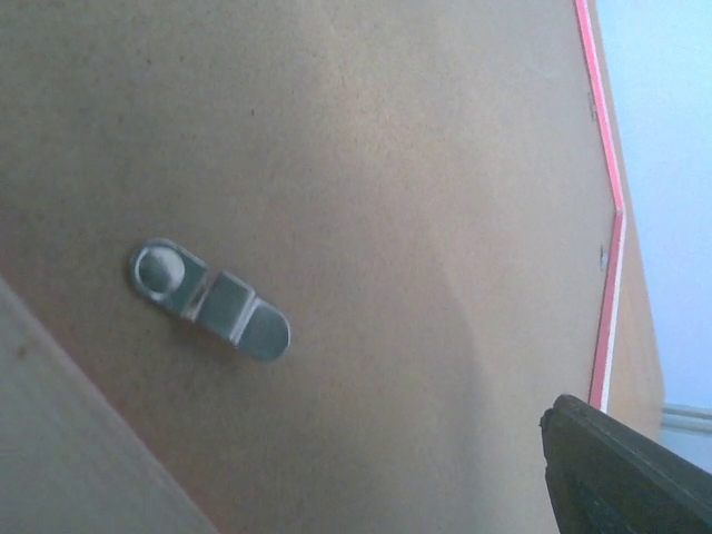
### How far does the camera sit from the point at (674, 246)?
541 mm

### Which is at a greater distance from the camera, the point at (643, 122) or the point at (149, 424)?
the point at (643, 122)

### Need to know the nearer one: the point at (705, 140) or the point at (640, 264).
the point at (705, 140)

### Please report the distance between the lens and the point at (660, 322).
607 mm

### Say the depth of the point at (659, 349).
631 mm

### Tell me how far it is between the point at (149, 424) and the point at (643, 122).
578 mm

